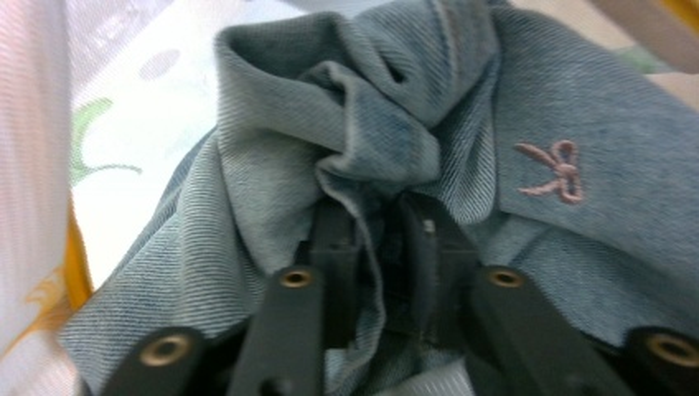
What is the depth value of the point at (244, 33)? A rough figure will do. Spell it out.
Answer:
Eight centimetres.
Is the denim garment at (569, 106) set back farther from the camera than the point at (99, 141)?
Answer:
No.
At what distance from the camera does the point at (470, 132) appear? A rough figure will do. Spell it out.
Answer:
Ten centimetres.
